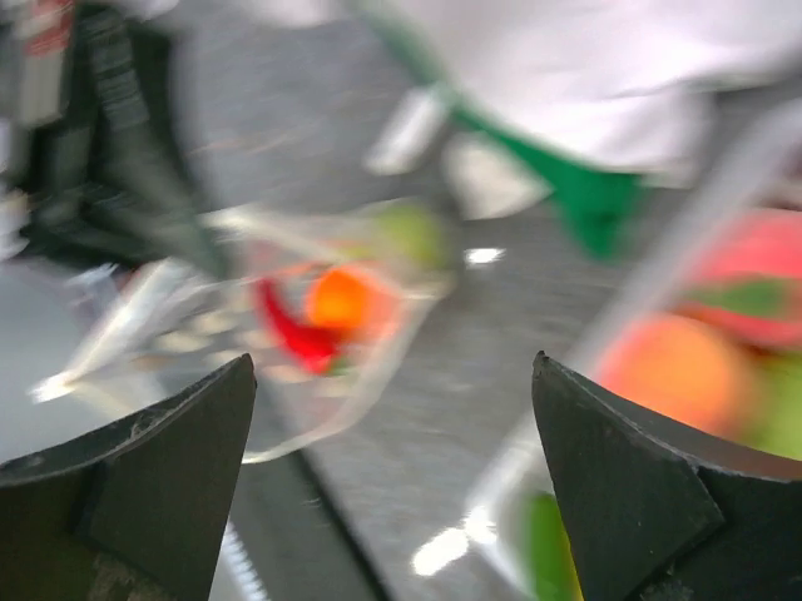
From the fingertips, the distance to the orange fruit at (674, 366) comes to 0.178 m.
